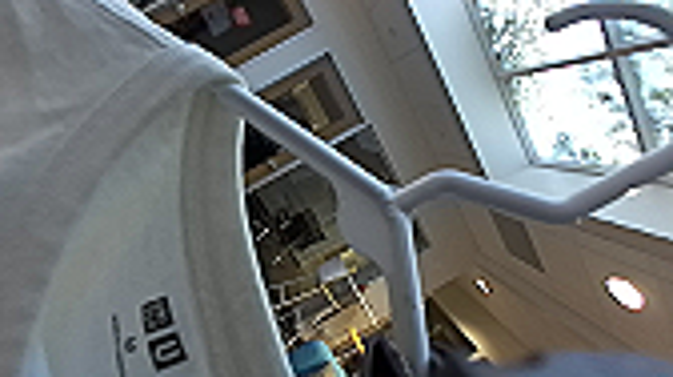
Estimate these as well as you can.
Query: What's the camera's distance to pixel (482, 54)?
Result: 121.1 in from the camera.
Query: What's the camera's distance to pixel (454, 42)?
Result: 118.7 in from the camera.
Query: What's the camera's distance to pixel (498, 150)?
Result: 126.3 in from the camera.
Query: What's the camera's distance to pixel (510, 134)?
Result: 126.4 in from the camera.
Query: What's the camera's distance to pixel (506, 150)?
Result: 126.9 in from the camera.
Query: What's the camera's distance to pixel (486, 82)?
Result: 122.5 in from the camera.
